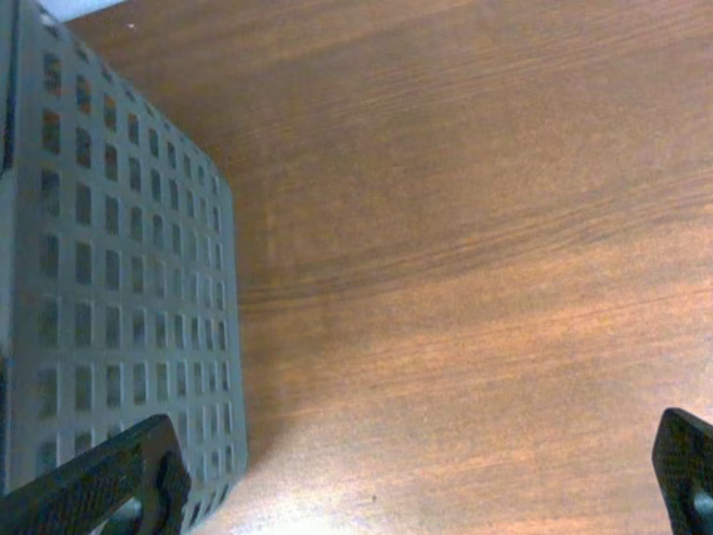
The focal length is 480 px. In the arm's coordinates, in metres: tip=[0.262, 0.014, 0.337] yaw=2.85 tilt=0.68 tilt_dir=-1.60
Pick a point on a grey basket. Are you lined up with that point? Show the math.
Grey basket: pixel (110, 292)
Where the gripper would land, going straight down: (496, 380)
Offset right in the picture ≈ -0.226 m
Offset up in the picture ≈ 0.055 m
Picture right, in the arm's axes = (cos(yaw), sin(yaw)) = (cos(2.85), sin(2.85)) = (-0.958, 0.287)
Picture up, in the arm's axes = (-sin(yaw), cos(yaw)) = (-0.287, -0.958)
Move = offset right × picture right + offset up × picture up = -0.226 × (-0.958, 0.287) + 0.055 × (-0.287, -0.958) = (0.201, -0.118) m
Target = tip + move = (0.262, 0.014) + (0.201, -0.118) = (0.463, -0.104) m
Length of the move = √(0.201² + (-0.118)²) = 0.233 m
Lined up (within 0.02 m)? 0.233 ≥ 0.02, so no
